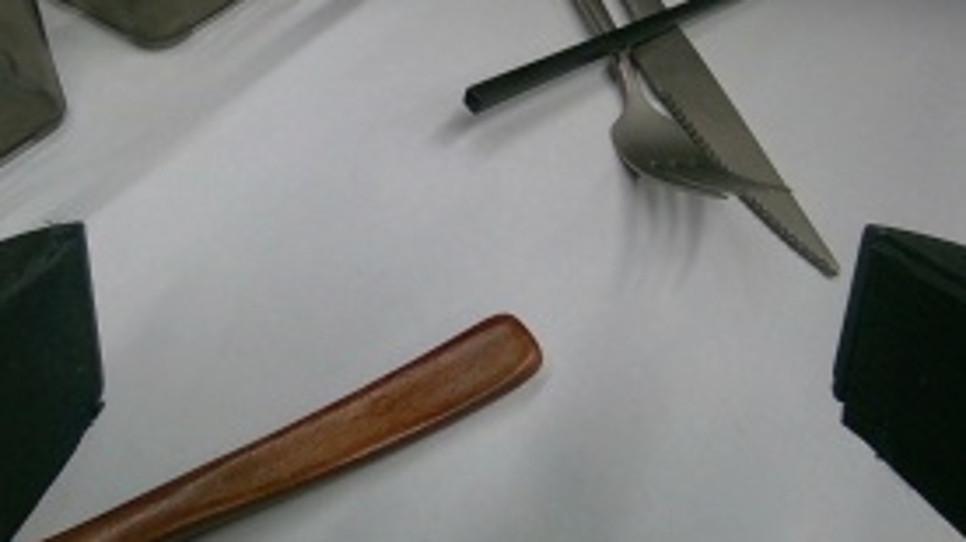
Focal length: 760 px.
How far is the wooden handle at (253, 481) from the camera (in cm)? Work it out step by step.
Physical span ≈ 1.1 cm
Opposite edges: (238, 450), (262, 500)
Apparent span = √((262 - 238)² + (500 - 450)²) = 55 px
Depth = focal length × physical span / apparent span = 760 × 1.1 / 55 = 15.2 cm
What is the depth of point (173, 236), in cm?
18.6
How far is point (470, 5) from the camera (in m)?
0.261
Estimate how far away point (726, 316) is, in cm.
18.1
